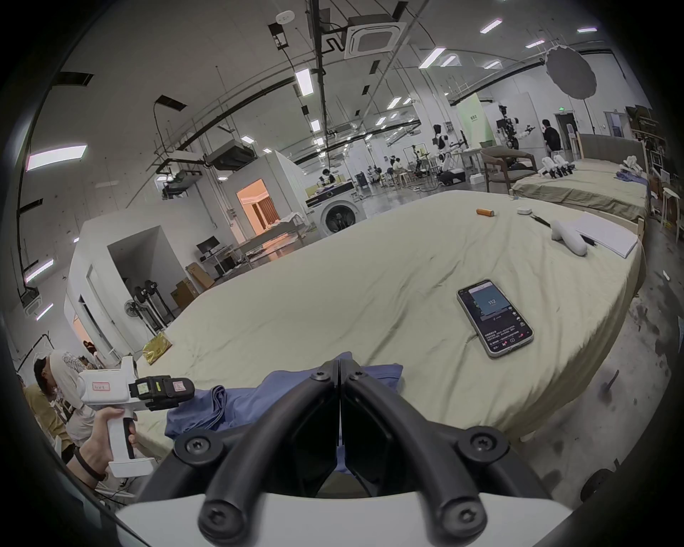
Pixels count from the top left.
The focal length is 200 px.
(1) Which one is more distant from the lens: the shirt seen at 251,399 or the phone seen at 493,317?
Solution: the shirt
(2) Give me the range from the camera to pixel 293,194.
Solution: 6640 millimetres
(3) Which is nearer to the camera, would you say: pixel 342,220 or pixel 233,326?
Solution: pixel 233,326
